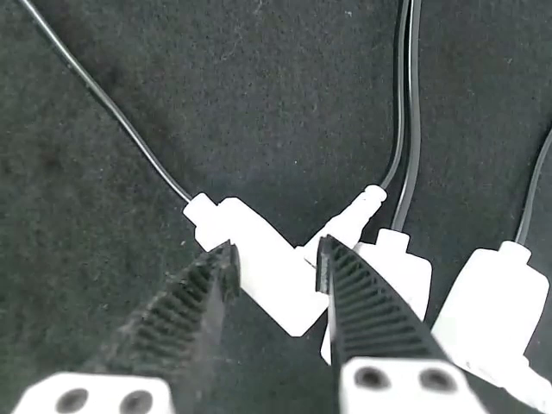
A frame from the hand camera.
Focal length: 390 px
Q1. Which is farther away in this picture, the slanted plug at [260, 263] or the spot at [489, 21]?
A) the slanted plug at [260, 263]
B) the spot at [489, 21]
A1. B)

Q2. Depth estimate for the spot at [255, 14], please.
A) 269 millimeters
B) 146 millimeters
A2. B)

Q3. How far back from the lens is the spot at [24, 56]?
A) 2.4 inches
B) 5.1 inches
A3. B)

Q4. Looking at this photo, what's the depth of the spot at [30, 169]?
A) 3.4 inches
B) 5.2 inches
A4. B)

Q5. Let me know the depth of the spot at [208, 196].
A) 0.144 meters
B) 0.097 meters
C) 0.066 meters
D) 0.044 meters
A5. A)

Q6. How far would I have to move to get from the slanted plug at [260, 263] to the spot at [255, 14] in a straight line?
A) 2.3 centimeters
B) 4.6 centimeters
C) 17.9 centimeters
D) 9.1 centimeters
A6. D)

